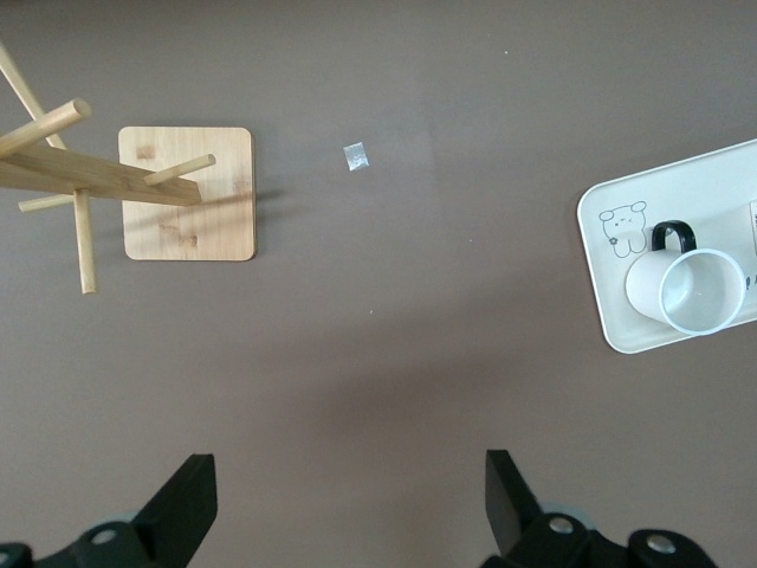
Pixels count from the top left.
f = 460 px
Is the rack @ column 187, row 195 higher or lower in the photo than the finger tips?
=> Higher.
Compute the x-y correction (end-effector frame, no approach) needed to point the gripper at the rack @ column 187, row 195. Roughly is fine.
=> Left: 21 cm, up: 14 cm.
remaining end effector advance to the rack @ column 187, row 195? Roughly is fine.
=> 37 cm.
